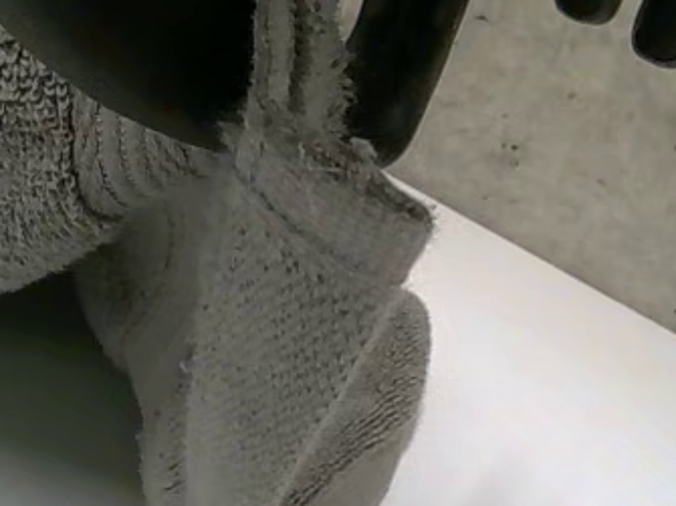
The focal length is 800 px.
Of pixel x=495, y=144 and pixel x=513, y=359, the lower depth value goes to pixel x=513, y=359.
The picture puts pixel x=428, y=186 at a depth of 29.4 inches.
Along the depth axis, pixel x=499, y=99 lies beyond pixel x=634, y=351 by 3.7 inches.
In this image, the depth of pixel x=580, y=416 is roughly 19.7 inches.
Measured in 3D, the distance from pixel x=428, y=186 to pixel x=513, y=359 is 10.0 inches.
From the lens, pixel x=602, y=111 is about 26.0 inches away.
